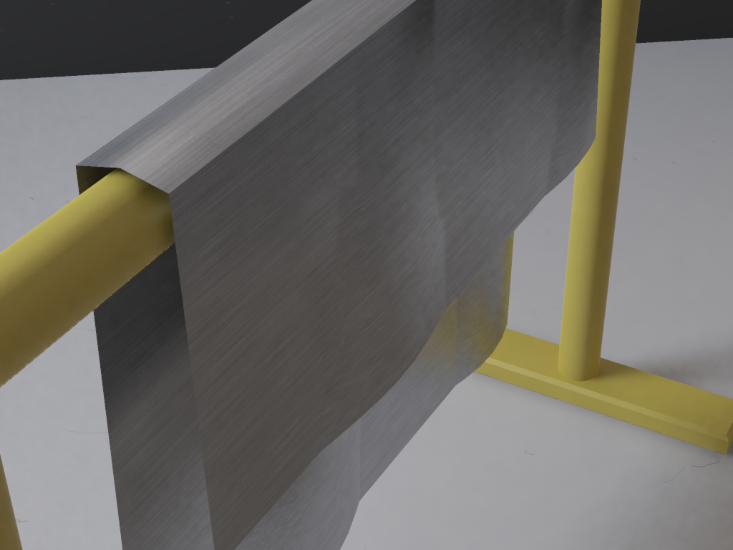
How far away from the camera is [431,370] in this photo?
0.515 metres

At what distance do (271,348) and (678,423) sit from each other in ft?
1.125

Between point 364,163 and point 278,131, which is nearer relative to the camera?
point 278,131

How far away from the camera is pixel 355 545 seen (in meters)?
0.572

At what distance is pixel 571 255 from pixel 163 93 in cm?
41.1

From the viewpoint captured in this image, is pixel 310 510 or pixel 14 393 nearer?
pixel 310 510

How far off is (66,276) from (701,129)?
683 millimetres

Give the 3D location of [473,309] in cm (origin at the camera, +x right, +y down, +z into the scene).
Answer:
(4.3, 1.4, 53.0)

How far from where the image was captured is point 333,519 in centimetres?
45.6

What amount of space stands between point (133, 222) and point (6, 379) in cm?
4.3

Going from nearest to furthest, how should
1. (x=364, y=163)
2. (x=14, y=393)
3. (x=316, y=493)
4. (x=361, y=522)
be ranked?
(x=364, y=163) → (x=316, y=493) → (x=361, y=522) → (x=14, y=393)

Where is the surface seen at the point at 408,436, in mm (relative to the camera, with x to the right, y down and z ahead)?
(16, 63, 514)

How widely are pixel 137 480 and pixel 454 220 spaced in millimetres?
127

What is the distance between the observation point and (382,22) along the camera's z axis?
13.13 inches

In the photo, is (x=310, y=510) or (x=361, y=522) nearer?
(x=310, y=510)

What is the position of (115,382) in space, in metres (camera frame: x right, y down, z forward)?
(-0.061, 0.026, 0.319)

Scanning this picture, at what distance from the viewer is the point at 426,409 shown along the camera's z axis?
52.3cm

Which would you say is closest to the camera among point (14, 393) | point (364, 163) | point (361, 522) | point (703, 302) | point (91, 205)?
point (91, 205)

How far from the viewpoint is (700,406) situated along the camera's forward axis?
625mm

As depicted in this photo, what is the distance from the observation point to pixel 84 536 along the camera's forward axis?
57.9 cm

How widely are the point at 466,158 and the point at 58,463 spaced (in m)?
0.304

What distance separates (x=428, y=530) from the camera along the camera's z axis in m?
0.579

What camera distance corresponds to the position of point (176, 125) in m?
0.286
